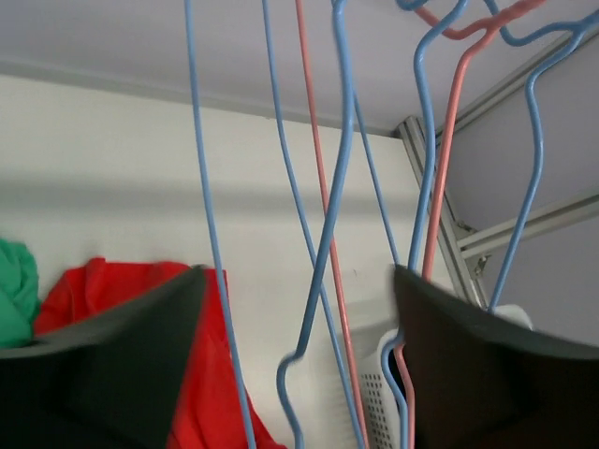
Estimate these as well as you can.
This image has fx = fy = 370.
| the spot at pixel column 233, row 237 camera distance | 53 cm |
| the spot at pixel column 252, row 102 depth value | 65 cm |
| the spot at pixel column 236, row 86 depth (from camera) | 61 cm |
